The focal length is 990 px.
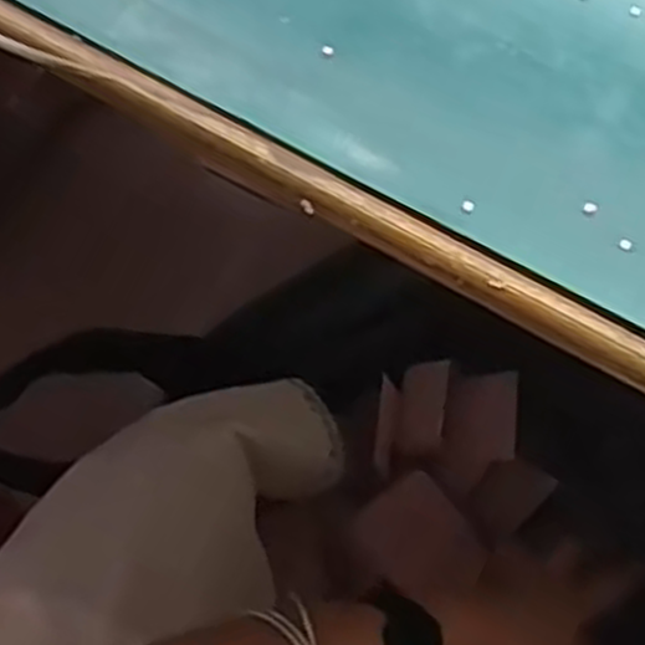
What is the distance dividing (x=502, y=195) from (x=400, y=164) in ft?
0.09

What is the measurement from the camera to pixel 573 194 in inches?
9.18

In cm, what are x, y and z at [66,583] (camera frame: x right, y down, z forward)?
(-11.4, 11.8, 46.8)

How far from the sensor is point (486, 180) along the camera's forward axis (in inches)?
9.32

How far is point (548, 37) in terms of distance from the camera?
0.26 meters

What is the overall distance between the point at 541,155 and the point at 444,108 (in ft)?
0.09

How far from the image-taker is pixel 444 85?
9.86 inches

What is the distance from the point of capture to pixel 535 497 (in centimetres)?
69.2

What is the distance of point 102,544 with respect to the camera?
485 mm

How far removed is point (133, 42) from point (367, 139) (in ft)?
0.23

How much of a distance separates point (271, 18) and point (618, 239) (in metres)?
0.11

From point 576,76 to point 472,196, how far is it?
0.154 ft

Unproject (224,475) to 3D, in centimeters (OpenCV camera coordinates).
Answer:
(-4.9, 7.9, 52.6)

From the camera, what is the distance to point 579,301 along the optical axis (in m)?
0.22

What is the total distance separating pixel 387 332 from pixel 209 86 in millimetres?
505

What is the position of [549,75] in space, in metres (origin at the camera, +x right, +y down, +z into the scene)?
(0.059, -0.065, 0.250)

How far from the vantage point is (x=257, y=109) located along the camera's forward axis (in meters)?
0.25

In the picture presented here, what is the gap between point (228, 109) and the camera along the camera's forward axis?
0.25m
